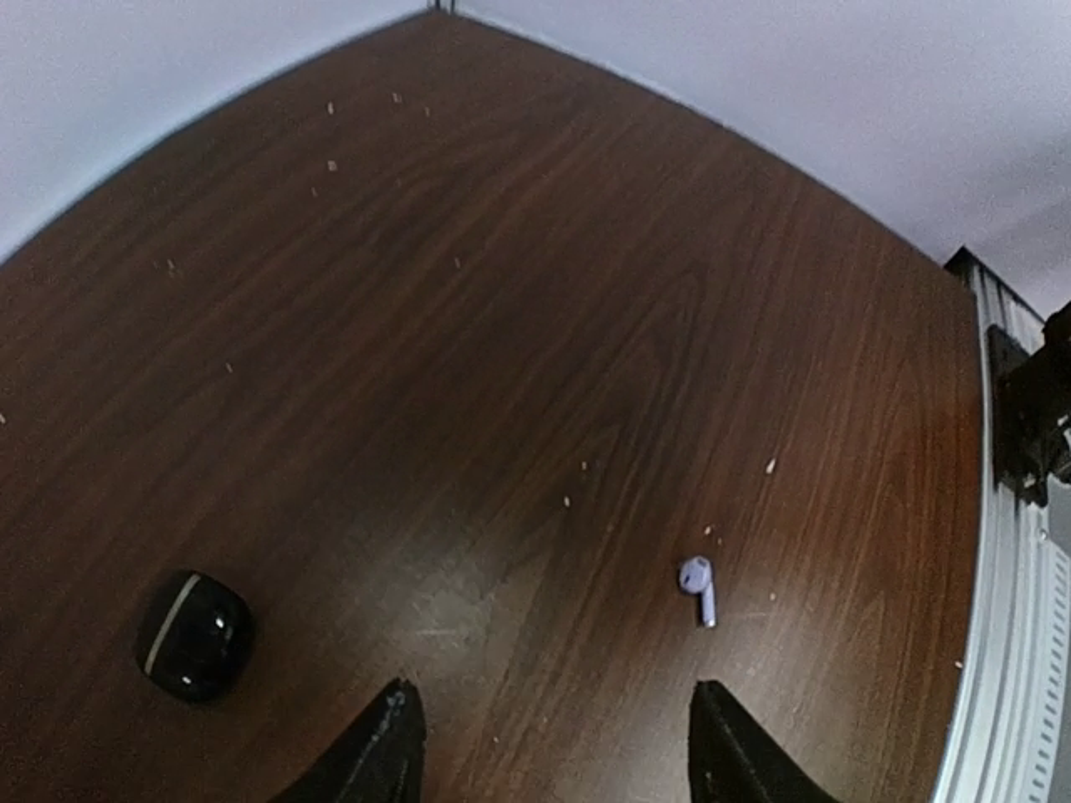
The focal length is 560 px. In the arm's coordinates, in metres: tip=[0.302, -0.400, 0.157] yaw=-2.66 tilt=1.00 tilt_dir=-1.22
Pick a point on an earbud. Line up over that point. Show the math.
Earbud: at (696, 572)
Going straight down, the gripper lands at: (489, 722)
Offset right in the image ≈ 0.094 m
Offset up in the image ≈ 0.070 m
Image right, in the arm's axes = (cos(yaw), sin(yaw)) = (cos(-2.66), sin(-2.66)) = (-0.886, -0.463)
Image up, in the arm's axes = (-sin(yaw), cos(yaw)) = (0.463, -0.886)
Move = offset right × image right + offset up × image up = 0.094 × (-0.886, -0.463) + 0.070 × (0.463, -0.886) = (-0.051, -0.106) m
Target = tip + move = (0.302, -0.400) + (-0.051, -0.106) = (0.251, -0.506) m
Distance to move = √((-0.051)² + (-0.106)²) = 0.118 m
Lined up before the move (within 0.02 m)? 0.118 ≥ 0.02, so no
